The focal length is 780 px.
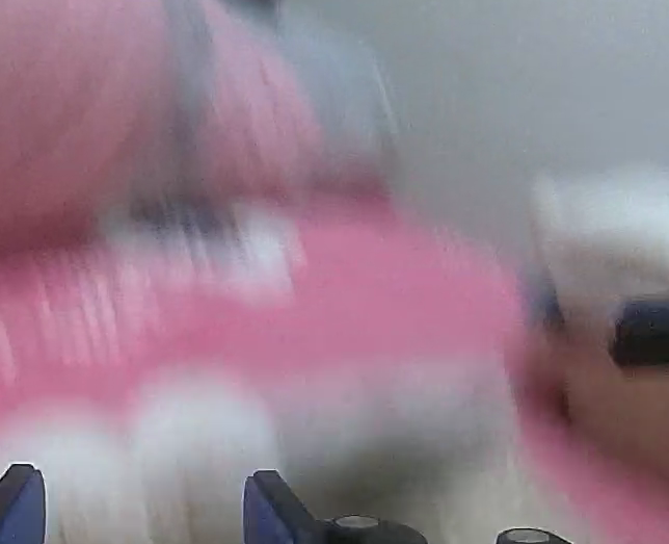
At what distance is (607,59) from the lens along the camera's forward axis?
4.909 ft

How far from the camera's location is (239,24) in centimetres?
89.3

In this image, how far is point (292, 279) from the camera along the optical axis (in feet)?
2.363

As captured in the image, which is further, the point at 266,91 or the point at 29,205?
the point at 266,91

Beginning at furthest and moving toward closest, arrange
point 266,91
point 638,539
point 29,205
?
1. point 266,91
2. point 29,205
3. point 638,539

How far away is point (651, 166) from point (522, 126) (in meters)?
0.312

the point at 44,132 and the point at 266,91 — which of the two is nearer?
the point at 44,132

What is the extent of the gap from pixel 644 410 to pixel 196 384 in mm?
327

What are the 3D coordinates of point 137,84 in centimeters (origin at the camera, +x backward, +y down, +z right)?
(-59.2, -15.1, -15.2)

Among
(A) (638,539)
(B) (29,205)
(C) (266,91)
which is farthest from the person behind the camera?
(C) (266,91)

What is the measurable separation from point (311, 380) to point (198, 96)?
12.84 inches

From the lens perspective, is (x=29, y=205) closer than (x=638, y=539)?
No

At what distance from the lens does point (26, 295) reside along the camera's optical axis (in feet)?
1.727

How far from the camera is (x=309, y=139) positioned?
901 millimetres

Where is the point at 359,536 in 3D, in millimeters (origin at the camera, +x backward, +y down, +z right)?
(-108, 38, 5)

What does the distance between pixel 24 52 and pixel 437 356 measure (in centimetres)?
39.6

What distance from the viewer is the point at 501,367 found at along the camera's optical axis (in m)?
0.648

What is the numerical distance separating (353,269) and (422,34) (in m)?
1.160

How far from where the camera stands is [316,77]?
3.091 ft

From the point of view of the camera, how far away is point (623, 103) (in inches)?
58.54

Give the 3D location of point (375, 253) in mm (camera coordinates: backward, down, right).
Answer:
(-873, -21, 47)

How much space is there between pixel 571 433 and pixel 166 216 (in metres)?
0.447

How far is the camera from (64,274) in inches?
22.88
